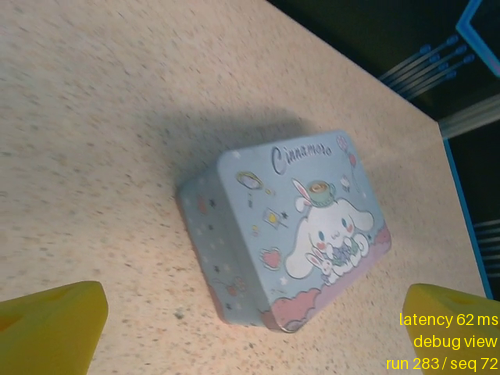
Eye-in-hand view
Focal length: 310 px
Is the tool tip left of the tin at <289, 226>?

yes

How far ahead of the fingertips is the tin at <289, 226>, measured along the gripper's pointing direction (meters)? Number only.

0.118

